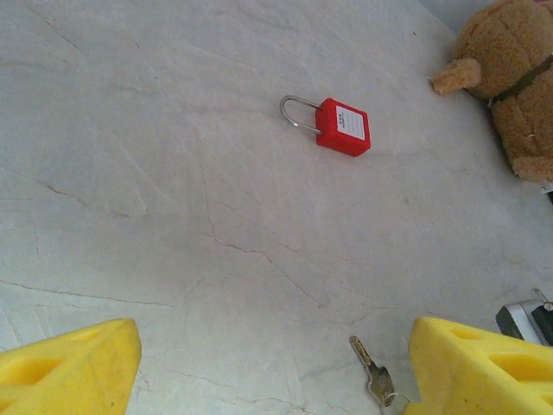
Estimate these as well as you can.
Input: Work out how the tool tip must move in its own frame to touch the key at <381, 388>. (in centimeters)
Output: 7.9 centimeters right, 15.3 centimeters down, 9.4 centimeters forward
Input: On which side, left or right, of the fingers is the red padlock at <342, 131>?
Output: right
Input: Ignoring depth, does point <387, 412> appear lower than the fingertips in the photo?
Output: yes
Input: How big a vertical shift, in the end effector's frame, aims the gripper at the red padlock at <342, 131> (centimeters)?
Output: 0.5 centimeters up
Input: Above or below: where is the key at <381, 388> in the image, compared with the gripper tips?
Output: below
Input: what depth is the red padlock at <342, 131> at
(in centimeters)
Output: approximately 28.6 centimeters
